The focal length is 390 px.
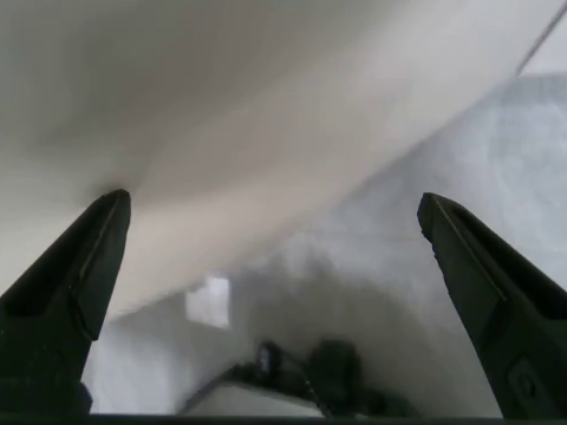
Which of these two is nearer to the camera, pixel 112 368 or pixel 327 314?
pixel 327 314

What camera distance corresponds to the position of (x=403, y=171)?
2.111 feet

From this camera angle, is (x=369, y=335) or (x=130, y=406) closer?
(x=369, y=335)

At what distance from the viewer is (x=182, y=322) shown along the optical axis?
0.861m

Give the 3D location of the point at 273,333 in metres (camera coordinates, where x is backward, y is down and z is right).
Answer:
(-0.760, 0.237, -0.021)

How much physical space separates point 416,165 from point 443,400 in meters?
0.382

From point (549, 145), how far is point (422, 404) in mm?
445

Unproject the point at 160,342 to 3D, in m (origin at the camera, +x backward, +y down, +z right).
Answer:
(-0.900, 0.311, -0.294)

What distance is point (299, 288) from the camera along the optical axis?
73.1 centimetres

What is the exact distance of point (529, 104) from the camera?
578mm

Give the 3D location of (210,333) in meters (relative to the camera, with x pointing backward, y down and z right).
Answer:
(-0.828, 0.262, -0.158)

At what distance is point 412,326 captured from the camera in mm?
653

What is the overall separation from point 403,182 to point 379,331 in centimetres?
25.4

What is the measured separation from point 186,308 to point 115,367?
314 millimetres

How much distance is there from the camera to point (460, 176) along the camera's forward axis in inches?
24.18

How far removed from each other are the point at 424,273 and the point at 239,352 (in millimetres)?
403

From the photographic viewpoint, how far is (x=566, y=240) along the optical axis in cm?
57.8

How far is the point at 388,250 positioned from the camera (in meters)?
0.661

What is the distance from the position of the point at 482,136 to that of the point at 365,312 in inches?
13.13

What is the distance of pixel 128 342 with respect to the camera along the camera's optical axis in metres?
0.939
